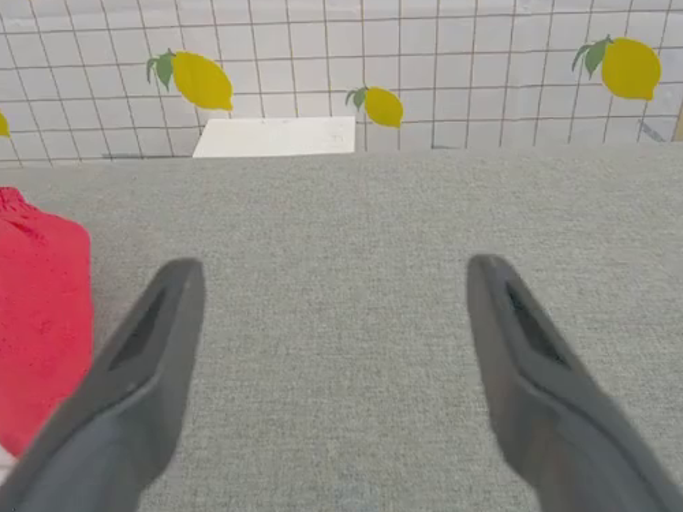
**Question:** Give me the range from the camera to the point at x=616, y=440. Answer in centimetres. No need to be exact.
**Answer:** The camera is 7 cm from the point at x=616, y=440.

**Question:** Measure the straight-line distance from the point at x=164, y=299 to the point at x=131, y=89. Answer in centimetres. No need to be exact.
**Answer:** That's roughly 92 cm.

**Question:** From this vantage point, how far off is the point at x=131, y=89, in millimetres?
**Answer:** Depth: 936 mm.

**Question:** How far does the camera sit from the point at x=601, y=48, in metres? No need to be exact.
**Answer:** Close to 0.89 m.

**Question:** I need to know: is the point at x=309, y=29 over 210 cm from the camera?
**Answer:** no

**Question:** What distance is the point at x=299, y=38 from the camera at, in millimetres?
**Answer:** The camera is 885 mm from the point at x=299, y=38.

